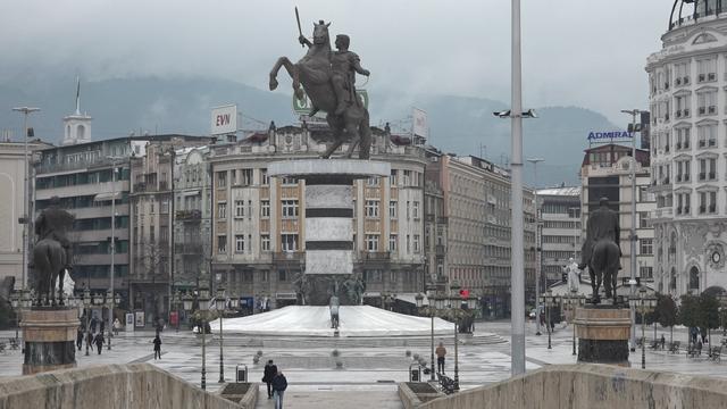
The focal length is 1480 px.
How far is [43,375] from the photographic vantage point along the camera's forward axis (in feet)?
52.4

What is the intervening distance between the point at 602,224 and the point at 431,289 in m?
29.4

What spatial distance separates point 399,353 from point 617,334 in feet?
130

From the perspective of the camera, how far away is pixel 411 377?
5616cm

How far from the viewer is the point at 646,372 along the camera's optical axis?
16.0m

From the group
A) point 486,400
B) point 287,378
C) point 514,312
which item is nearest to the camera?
point 486,400

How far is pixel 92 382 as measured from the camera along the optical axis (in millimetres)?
17562

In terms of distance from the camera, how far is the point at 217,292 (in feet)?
212

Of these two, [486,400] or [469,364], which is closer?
[486,400]

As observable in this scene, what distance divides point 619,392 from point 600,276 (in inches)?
852

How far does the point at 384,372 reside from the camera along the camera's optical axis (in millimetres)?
66438

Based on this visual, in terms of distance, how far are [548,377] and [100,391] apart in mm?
6193

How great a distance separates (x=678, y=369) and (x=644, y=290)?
189 inches

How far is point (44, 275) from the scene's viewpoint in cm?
3972

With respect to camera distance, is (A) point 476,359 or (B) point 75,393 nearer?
(B) point 75,393

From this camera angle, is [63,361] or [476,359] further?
[476,359]

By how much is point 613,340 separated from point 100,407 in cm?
2139

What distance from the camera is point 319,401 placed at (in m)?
49.5

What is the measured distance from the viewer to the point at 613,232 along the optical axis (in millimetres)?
38531

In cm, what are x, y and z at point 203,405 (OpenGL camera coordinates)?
(-318, -399, -2944)

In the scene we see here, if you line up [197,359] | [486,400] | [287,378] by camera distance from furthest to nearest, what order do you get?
[197,359]
[287,378]
[486,400]

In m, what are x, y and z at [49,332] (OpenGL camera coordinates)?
(-8.21, -3.34, -38.66)

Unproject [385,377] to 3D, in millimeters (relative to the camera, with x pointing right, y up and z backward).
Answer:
(935, -7316, -62438)
